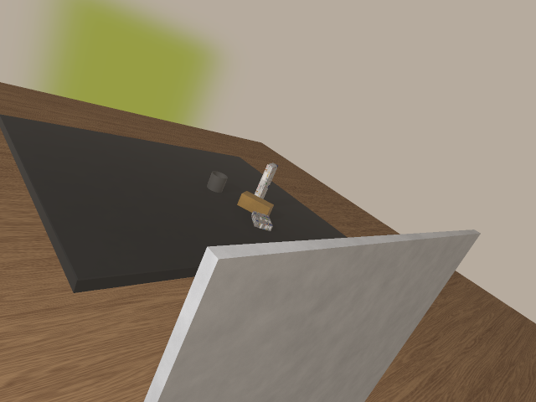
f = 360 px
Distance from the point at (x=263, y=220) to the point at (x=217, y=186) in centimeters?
21 cm
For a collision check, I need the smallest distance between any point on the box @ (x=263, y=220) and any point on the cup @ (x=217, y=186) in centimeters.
15 cm
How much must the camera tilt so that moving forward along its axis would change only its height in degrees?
72°
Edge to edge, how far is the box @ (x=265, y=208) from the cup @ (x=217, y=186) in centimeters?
8 cm
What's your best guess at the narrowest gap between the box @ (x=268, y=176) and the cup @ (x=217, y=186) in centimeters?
10 cm
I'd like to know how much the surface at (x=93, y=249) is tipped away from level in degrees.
0°
